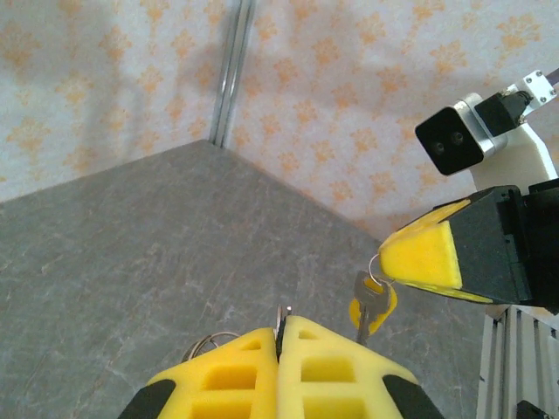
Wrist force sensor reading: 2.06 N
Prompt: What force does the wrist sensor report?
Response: The wrist sensor reports a force of 2.06 N.

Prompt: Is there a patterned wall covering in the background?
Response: Yes, there is.

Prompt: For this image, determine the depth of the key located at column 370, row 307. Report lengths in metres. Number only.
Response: 0.201

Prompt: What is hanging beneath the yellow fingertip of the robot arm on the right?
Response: Keys on a metal ring

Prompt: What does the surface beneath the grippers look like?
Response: A grey, mottled tabletop

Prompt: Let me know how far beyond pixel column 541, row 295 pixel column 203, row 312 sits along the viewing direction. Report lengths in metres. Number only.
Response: 0.273

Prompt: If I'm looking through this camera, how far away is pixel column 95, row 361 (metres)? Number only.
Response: 0.367

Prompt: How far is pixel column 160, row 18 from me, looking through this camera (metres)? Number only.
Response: 0.579

